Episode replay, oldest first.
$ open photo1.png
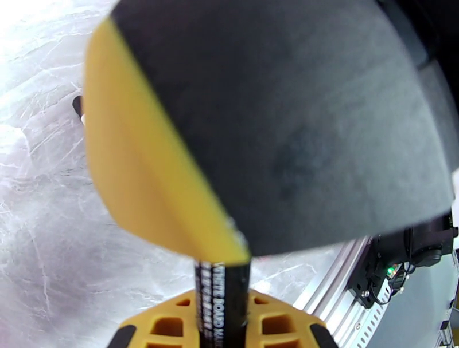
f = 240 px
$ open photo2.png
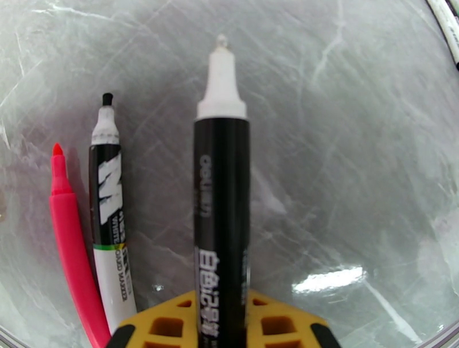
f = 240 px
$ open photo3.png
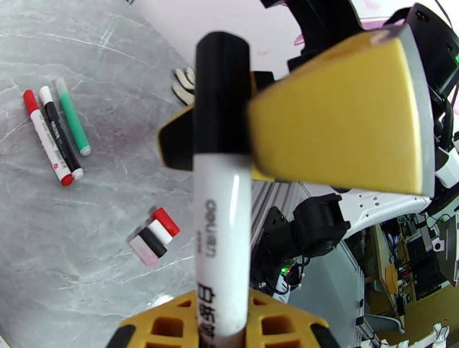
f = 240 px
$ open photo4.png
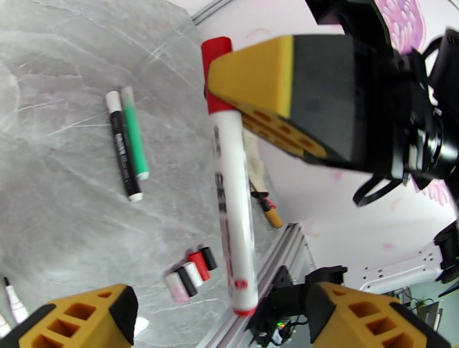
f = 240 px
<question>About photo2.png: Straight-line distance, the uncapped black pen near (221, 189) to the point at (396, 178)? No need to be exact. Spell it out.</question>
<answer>Ten centimetres</answer>
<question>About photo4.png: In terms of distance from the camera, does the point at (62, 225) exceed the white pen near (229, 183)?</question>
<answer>Yes</answer>
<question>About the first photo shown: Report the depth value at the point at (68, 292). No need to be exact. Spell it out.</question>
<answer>Seventeen centimetres</answer>
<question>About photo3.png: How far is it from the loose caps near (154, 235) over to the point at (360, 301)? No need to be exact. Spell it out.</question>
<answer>Seventy-five centimetres</answer>
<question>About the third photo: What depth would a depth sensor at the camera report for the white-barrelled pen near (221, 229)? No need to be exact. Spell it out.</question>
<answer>Six centimetres</answer>
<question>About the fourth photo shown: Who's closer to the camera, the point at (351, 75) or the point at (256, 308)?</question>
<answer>The point at (351, 75)</answer>
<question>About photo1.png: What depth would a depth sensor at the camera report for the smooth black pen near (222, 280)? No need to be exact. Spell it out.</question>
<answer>Five centimetres</answer>
